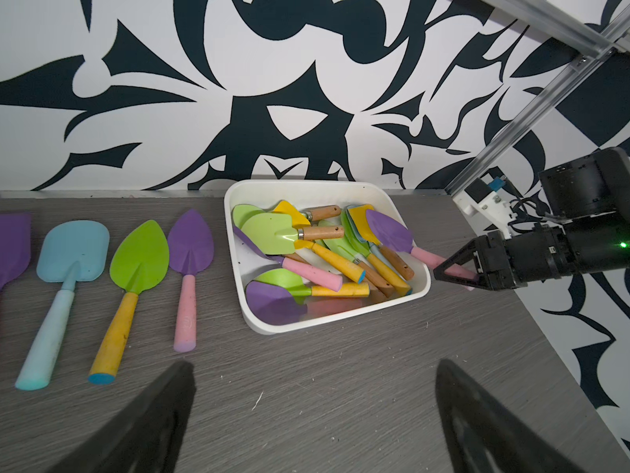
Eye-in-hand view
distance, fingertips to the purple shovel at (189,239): 39.0 cm
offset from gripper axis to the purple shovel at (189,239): left: 19.5 cm / down: 12.2 cm
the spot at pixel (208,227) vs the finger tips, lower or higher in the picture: higher
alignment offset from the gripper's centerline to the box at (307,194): left: 0.1 cm / down: 9.5 cm
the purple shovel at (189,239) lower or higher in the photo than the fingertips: higher
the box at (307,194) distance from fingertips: 44.9 cm
